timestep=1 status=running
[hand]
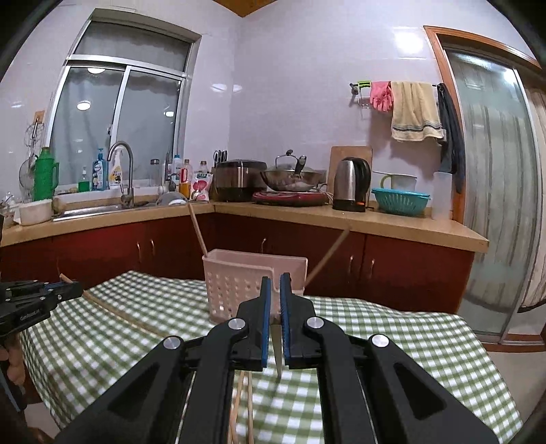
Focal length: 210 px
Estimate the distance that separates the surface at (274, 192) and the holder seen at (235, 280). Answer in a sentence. The estimated distance from the holder seen at (235, 280) to the surface at (274, 192) is 27.8 inches.
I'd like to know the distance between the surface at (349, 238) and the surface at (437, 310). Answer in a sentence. The surface at (349, 238) and the surface at (437, 310) are 15.9 inches apart.
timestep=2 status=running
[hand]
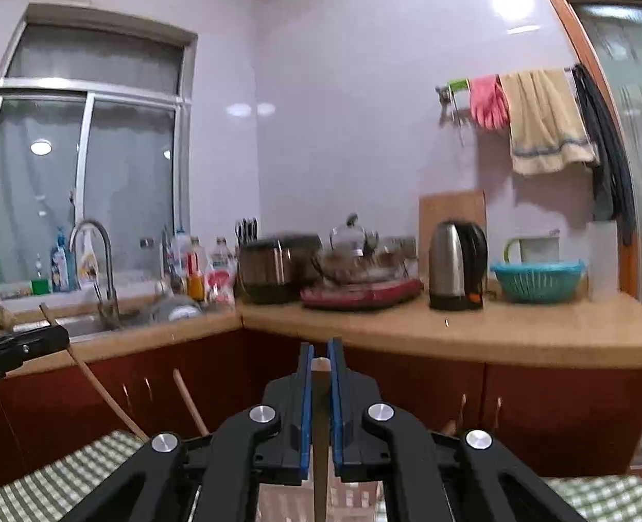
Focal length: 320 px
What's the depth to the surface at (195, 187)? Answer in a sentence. The distance between the lens and the surface at (195, 187) is 58.8 inches.
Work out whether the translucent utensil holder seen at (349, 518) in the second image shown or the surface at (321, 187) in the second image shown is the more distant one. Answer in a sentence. Measured from the camera, the farther of the translucent utensil holder seen at (349, 518) in the second image shown and the surface at (321, 187) in the second image shown is the surface at (321, 187) in the second image shown.
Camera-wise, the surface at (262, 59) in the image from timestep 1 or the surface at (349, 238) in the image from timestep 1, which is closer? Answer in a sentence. Of the surface at (262, 59) in the image from timestep 1 and the surface at (349, 238) in the image from timestep 1, the shallower in depth is the surface at (349, 238) in the image from timestep 1.
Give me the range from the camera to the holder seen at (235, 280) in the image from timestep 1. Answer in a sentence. From the look of it, the holder seen at (235, 280) in the image from timestep 1 is 14.0 inches from the camera.
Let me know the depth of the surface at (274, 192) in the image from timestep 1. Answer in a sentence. Seen from the camera, the surface at (274, 192) in the image from timestep 1 lies at a depth of 39.5 inches.
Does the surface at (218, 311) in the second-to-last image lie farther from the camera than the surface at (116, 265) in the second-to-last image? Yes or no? No
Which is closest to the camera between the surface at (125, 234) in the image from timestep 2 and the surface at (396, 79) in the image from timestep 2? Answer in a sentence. Checking the surface at (125, 234) in the image from timestep 2 against the surface at (396, 79) in the image from timestep 2, the one with less depth is the surface at (396, 79) in the image from timestep 2.
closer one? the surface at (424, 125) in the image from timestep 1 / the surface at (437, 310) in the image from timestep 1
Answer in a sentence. Between the surface at (437, 310) in the image from timestep 1 and the surface at (424, 125) in the image from timestep 1, the nearer to the camera turns out to be the surface at (437, 310) in the image from timestep 1.
